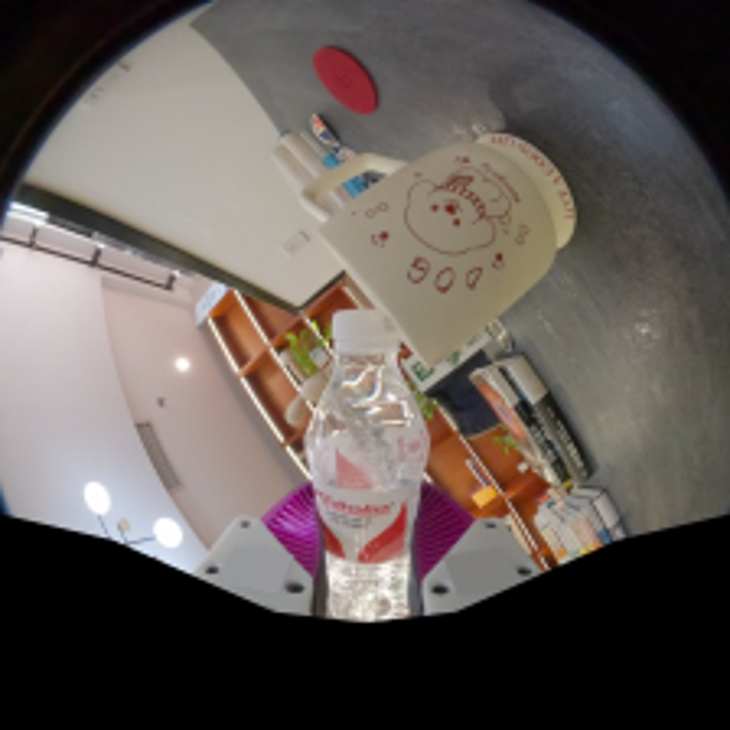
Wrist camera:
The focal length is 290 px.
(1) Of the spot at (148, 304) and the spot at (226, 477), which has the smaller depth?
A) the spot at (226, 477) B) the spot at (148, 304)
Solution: A
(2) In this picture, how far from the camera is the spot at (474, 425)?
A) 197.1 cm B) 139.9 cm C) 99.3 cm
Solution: C
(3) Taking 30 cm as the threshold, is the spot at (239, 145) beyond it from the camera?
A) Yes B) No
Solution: A
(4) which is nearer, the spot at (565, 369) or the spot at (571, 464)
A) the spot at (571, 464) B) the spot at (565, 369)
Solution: B
